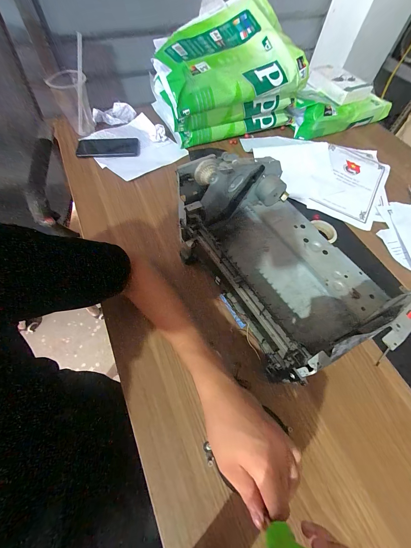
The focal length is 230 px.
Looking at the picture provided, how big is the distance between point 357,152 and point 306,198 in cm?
27.1

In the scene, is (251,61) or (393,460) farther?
(251,61)

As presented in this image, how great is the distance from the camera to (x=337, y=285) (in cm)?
36.7

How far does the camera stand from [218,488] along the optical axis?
12.11 inches

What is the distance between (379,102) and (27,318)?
115.6 cm

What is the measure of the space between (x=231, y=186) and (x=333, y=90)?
2.191 ft

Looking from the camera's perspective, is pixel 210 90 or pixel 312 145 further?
pixel 312 145

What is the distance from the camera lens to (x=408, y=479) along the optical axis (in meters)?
0.326

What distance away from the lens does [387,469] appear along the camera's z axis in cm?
33.3

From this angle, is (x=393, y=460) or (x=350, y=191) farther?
(x=350, y=191)

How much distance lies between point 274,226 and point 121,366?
0.357 metres

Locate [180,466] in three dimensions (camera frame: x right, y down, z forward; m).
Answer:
(-0.035, 0.267, 0.320)

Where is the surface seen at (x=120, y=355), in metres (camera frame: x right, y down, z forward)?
(-0.145, 0.138, 0.390)

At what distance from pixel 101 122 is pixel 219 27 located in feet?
1.244

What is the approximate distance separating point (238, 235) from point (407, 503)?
455 millimetres

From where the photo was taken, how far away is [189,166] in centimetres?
32.1

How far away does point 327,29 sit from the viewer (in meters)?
1.360

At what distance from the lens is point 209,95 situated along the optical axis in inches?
19.91

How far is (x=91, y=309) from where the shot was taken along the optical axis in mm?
1061

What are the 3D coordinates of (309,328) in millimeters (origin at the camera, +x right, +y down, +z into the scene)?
(165, 86, 365)

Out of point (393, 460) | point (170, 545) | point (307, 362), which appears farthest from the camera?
point (393, 460)

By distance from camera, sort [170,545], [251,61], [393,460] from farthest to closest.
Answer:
[251,61], [393,460], [170,545]

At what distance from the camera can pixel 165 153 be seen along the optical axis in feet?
2.032
